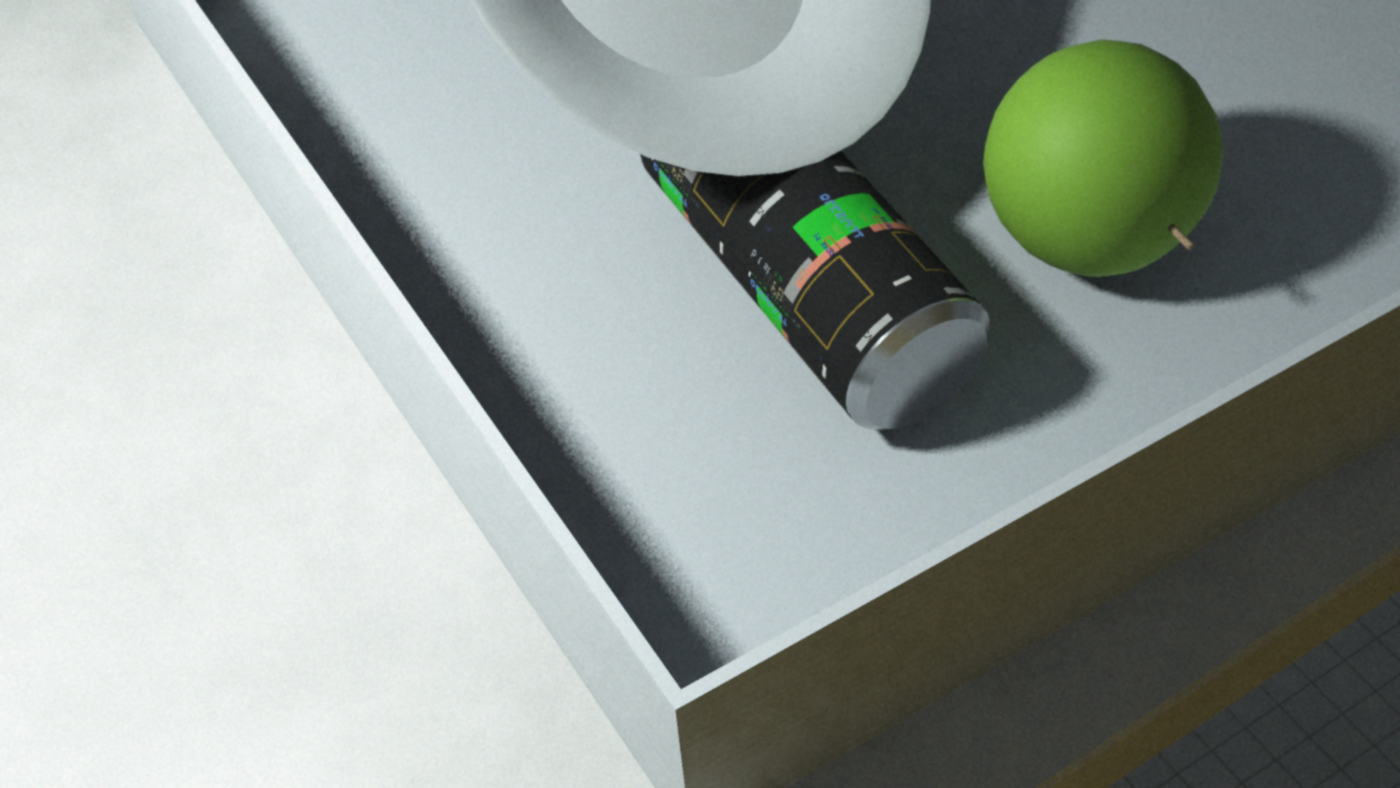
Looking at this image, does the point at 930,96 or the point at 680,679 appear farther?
the point at 930,96

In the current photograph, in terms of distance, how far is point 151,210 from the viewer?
0.829 meters

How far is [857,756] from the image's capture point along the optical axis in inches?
26.96

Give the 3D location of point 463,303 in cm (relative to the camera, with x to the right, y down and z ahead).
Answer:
(-7.9, -3.0, 79.2)

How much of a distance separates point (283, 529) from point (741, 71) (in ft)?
0.678

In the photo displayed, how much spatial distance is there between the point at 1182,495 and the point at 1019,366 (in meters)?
0.092

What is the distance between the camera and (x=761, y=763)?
660 millimetres

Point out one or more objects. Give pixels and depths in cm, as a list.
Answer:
- can (840, 283): 72.4 cm

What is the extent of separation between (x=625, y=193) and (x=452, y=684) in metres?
0.197

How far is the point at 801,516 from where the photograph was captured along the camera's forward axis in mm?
733

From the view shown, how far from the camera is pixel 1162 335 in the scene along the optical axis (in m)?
0.768

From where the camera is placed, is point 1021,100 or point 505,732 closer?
point 505,732

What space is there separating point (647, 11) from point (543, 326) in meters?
0.109

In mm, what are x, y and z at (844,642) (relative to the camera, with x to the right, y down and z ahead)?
(39, 67, 637)

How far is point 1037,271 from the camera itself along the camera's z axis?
787 millimetres

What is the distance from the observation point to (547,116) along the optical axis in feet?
2.764

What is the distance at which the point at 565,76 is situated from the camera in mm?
721
